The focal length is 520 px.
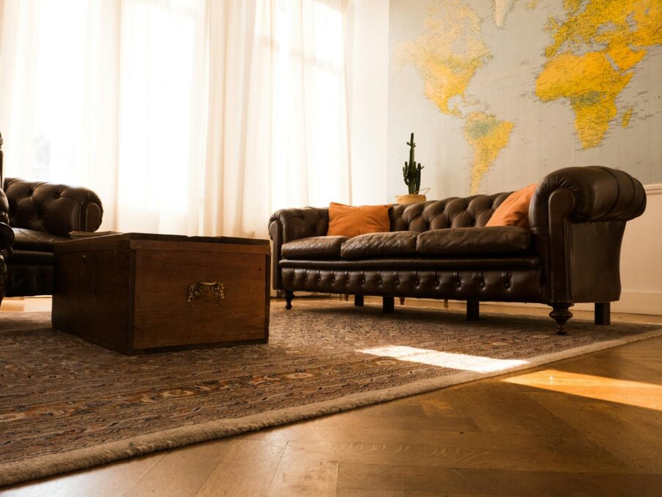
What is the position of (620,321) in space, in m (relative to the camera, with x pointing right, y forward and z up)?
(1.68, 3.05, -0.42)

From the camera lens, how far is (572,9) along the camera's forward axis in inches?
165

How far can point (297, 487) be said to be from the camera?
66 cm

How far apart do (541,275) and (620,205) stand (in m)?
0.55

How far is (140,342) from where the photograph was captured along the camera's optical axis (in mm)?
1526

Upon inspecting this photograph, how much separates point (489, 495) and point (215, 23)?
4827mm

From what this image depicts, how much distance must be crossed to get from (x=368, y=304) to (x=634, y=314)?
1.95 metres

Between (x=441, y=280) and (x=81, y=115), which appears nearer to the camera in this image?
(x=441, y=280)

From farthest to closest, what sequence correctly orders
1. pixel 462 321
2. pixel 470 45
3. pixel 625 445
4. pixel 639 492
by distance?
1. pixel 470 45
2. pixel 462 321
3. pixel 625 445
4. pixel 639 492

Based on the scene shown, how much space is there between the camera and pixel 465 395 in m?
1.17

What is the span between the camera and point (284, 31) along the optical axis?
531 cm

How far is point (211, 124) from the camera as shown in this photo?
4640mm

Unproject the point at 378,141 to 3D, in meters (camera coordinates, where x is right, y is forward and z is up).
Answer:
(0.53, 5.78, 1.19)

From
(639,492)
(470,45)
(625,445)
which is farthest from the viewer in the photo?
(470,45)

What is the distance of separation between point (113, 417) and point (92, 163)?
12.0 ft

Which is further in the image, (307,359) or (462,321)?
(462,321)

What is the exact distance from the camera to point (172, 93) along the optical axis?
4491 mm

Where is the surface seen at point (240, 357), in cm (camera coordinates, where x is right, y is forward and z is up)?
(-27, 155, -33)

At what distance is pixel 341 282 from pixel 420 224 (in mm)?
786

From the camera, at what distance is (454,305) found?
4.45 meters

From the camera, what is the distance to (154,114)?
4374 millimetres

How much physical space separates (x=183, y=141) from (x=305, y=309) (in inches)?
79.1

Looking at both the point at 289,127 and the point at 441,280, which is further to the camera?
the point at 289,127
